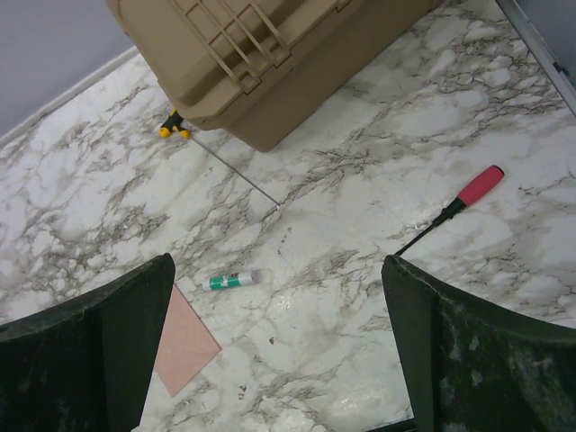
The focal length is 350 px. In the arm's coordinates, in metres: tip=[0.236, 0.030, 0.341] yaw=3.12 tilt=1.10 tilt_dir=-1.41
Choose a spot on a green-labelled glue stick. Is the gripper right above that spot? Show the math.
Green-labelled glue stick: pixel (245, 278)
Spot straight below the gripper: (374, 281)
Gap right in the image ≈ -0.173 m
Gap up in the image ≈ 0.006 m
Image right, in the arm's axes = (cos(yaw), sin(yaw)) = (cos(3.12), sin(3.12)) = (-1.000, 0.022)
Image up, in the arm's axes = (-sin(yaw), cos(yaw)) = (-0.022, -1.000)
Move = gap right × image right + gap up × image up = -0.173 × (-1.000, 0.022) + 0.006 × (-0.022, -1.000) = (0.173, -0.010) m
New position = tip + move = (0.236, 0.030) + (0.173, -0.010) = (0.409, 0.020) m
Distance to move = √(0.173² + (-0.010)²) = 0.173 m
Lined up (within 0.02 m)? 0.173 ≥ 0.02, so no
